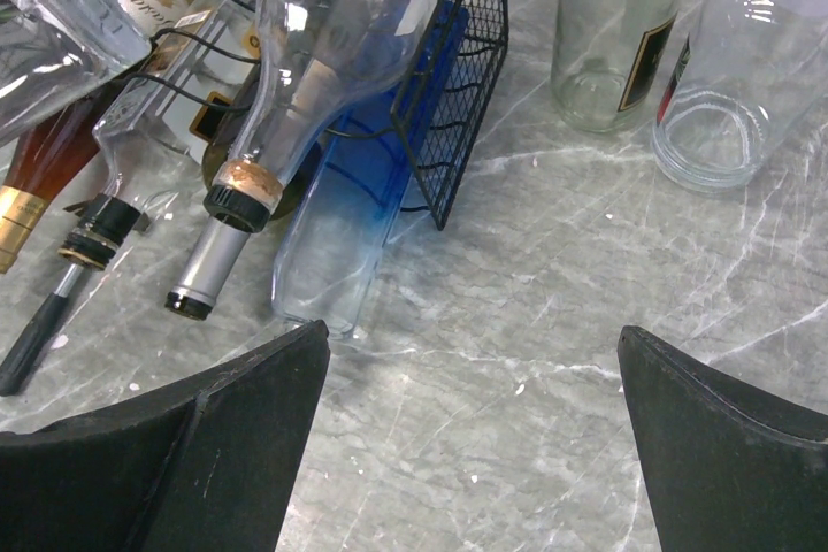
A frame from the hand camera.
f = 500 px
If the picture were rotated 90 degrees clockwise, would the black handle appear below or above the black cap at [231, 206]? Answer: Above.
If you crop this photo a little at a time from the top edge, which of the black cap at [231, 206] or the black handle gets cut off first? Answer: The black cap.
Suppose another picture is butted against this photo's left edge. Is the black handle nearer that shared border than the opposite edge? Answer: Yes.
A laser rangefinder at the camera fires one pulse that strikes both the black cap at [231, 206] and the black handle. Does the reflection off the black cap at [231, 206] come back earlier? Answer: Yes.
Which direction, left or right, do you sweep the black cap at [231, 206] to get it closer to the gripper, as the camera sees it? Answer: Right.
